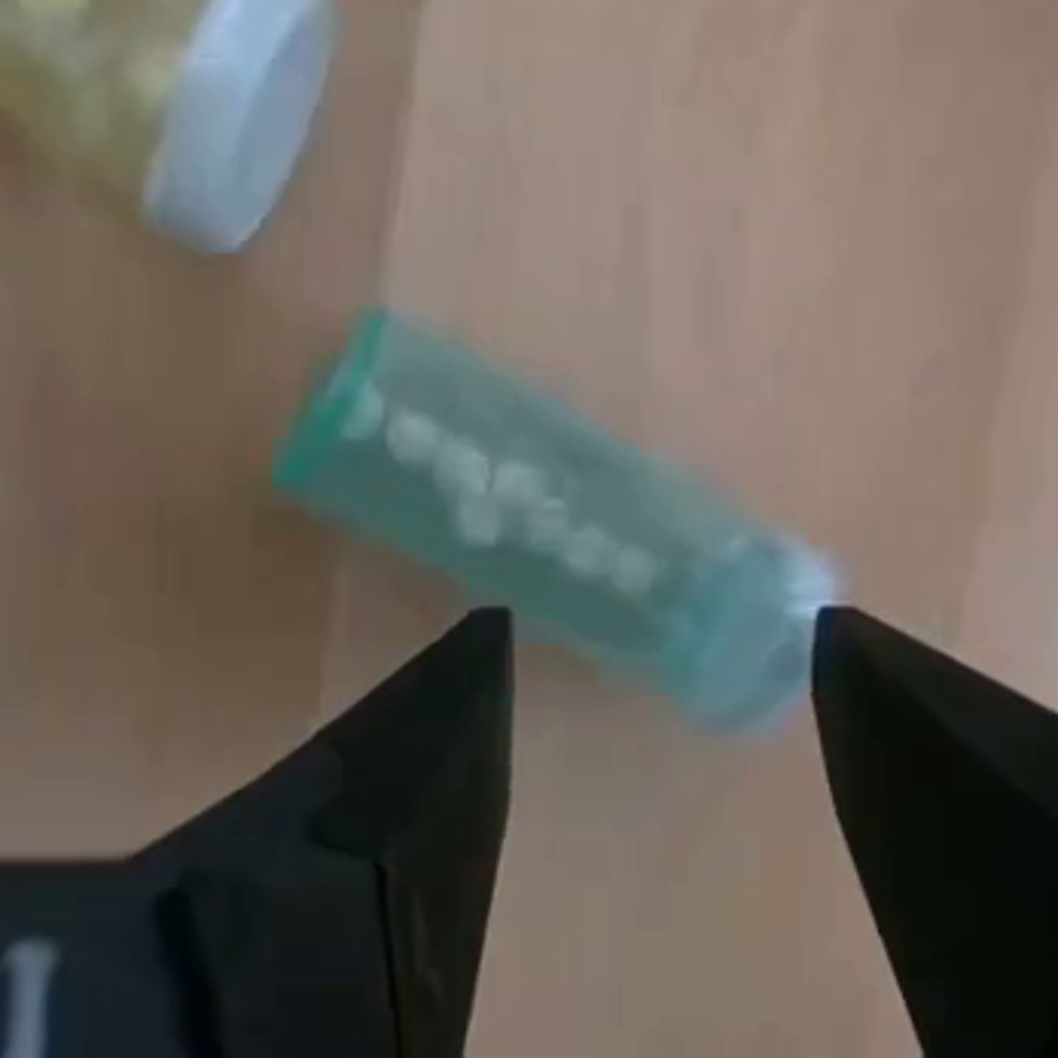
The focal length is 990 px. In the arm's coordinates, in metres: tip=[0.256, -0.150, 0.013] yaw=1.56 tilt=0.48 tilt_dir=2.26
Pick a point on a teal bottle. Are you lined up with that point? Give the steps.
Teal bottle: at (550, 550)
Going straight down, the gripper lands at: (628, 665)
Error right in the image: about -0.010 m
Error up in the image: about 0.014 m
Image right, in the arm's axes = (cos(yaw), sin(yaw)) = (cos(1.56), sin(1.56)) = (0.011, 1.000)
Image up, in the arm's axes = (-sin(yaw), cos(yaw)) = (-1.000, 0.011)
Move = error right * image right + error up * image up = -0.010 * (0.011, 1.000) + 0.014 * (-1.000, 0.011) = (-0.014, -0.010) m
Goal = tip + move = (0.256, -0.150) + (-0.014, -0.010) = (0.242, -0.160) m
Distance to move = sqrt((-0.014)^2 + (-0.010)^2) = 0.017 m
Lined up (within 0.02 m)? 0.017 < 0.02, so yes
